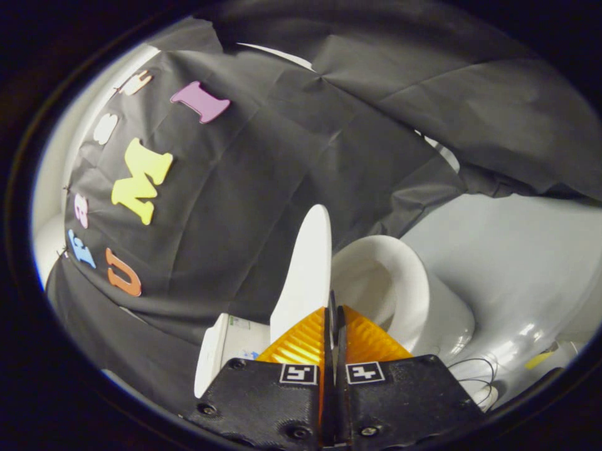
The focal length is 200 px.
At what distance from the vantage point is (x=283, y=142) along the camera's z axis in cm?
79.2

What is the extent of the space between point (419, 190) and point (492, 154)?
46.3 cm

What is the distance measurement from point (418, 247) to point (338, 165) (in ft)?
1.838

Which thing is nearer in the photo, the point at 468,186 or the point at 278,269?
the point at 468,186

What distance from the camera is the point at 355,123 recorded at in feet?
2.352

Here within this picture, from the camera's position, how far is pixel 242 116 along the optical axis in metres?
0.717

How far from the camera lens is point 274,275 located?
104.3 centimetres

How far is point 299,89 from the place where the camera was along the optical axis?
0.645 metres

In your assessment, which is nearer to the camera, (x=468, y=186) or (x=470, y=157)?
(x=470, y=157)

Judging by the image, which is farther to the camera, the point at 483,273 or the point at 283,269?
the point at 283,269

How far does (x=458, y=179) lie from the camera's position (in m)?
0.665

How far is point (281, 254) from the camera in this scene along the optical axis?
1003mm

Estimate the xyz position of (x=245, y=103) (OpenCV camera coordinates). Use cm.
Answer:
(-26.4, -59.1, 68.1)

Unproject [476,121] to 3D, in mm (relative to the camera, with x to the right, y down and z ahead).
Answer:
(444, -328, 301)

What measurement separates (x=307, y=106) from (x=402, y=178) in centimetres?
56.5

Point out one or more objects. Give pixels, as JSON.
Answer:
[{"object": "open toilet bowl", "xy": [410, 294]}, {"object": "toilet lid", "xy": [308, 269]}]

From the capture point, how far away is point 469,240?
21.46 inches

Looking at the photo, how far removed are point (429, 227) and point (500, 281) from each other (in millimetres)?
490
